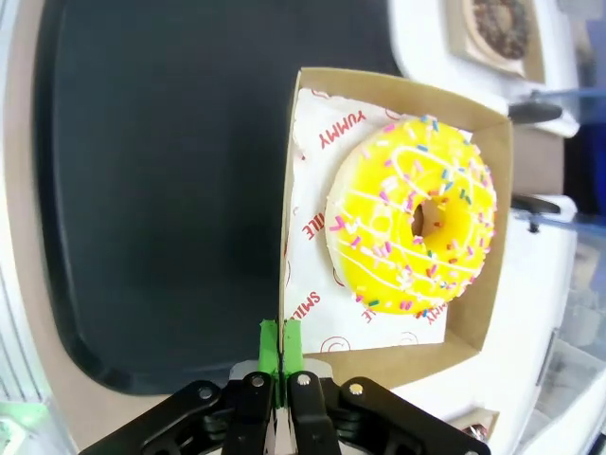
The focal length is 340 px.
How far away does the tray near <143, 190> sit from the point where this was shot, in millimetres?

213mm

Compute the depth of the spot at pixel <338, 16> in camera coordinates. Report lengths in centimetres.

23.1cm

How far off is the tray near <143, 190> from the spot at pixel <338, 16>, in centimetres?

19.7cm

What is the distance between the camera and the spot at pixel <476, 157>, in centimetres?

13.5cm

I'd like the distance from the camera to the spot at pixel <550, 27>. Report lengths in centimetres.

30.6cm

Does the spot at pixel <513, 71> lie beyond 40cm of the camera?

no

